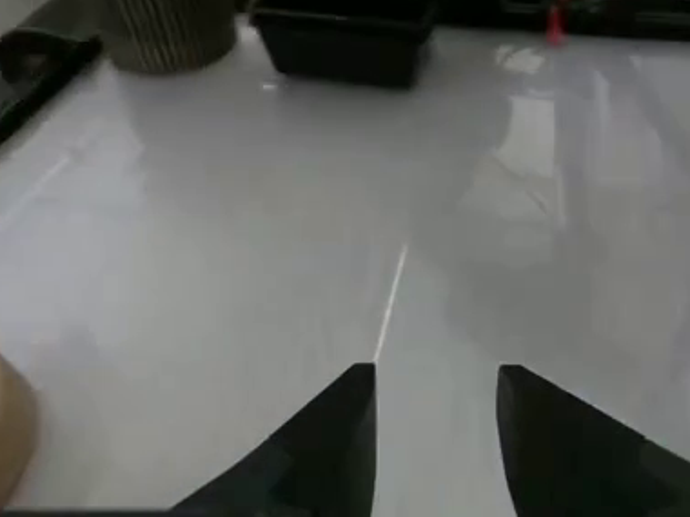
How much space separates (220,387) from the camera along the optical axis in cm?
32.7

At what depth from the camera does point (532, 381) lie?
9.3 centimetres

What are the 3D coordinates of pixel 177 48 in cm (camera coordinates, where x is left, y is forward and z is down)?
(15.0, 54.8, -18.9)

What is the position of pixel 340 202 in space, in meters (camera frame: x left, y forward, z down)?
(0.002, 0.424, -0.040)

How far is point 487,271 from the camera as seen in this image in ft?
1.207

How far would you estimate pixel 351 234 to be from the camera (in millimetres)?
400

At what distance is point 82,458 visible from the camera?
305mm

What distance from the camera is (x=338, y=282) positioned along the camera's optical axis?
0.372m

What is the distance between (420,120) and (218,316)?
0.238m

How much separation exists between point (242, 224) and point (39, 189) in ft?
0.552

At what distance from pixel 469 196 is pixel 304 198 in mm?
118

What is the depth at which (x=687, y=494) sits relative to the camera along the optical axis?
5.7 centimetres

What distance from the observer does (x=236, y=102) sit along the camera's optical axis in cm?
52.3

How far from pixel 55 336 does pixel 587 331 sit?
315 mm

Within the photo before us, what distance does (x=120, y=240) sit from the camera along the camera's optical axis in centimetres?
41.5

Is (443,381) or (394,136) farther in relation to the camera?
(394,136)

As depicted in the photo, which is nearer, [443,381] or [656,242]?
[443,381]

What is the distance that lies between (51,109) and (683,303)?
0.525 metres

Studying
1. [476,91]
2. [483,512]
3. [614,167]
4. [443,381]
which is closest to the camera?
[483,512]

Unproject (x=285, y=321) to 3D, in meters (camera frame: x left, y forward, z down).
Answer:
(0.035, 0.354, 0.038)

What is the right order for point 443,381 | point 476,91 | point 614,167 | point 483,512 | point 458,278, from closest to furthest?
point 483,512 < point 443,381 < point 458,278 < point 614,167 < point 476,91

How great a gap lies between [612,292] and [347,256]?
16.7 centimetres

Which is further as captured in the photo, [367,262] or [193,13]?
[193,13]
